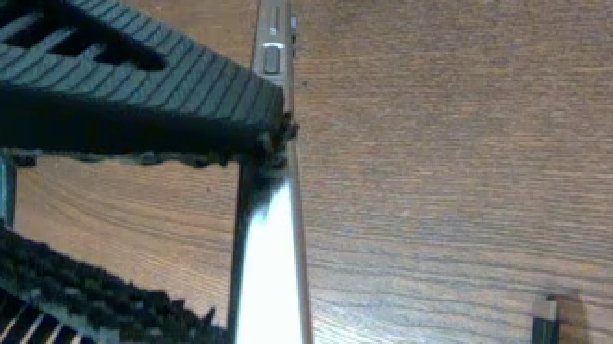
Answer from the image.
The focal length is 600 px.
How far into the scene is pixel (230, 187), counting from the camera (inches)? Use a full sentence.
From the lens, pixel (230, 187) is about 13.8 inches away.

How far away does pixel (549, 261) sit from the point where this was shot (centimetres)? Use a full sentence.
From the viewpoint of this photo, pixel (549, 261) is 22.3 centimetres away.

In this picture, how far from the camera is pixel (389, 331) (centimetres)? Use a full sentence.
The camera sees pixel (389, 331) at a depth of 26.9 centimetres.

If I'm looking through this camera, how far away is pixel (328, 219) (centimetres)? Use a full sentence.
In this image, the depth of pixel (328, 219) is roughly 29.6 centimetres.

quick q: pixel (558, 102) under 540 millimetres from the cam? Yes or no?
Yes.

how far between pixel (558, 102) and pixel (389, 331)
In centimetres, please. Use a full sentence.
Pixel (389, 331) lies at a distance from pixel (558, 102) of about 12.0 centimetres.

